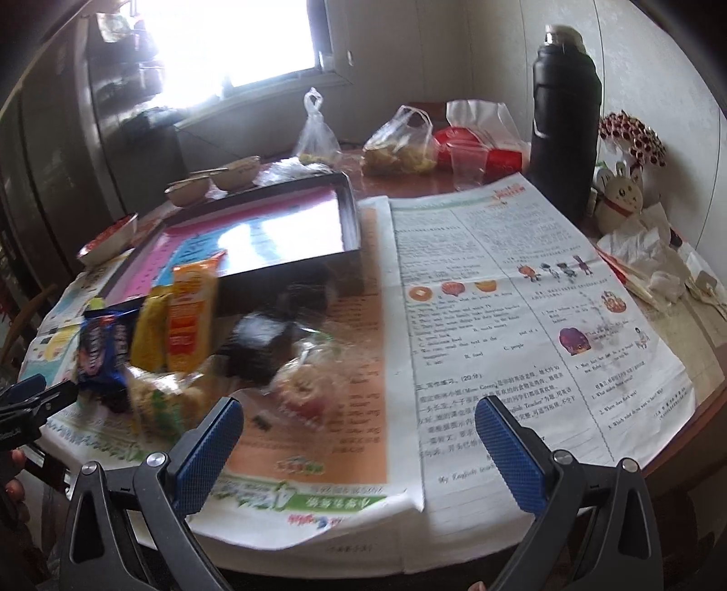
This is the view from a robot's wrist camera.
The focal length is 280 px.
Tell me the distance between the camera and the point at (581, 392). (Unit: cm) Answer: 13.4
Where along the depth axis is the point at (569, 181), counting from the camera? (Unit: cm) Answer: 25.8
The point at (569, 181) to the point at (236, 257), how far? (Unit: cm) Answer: 42.3
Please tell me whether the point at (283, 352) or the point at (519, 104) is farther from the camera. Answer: point at (519, 104)
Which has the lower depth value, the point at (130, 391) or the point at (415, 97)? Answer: point at (130, 391)
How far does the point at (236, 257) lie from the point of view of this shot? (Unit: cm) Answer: 26.7
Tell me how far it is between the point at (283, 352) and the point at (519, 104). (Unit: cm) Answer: 123.2
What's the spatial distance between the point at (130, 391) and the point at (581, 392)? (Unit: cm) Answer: 28.2
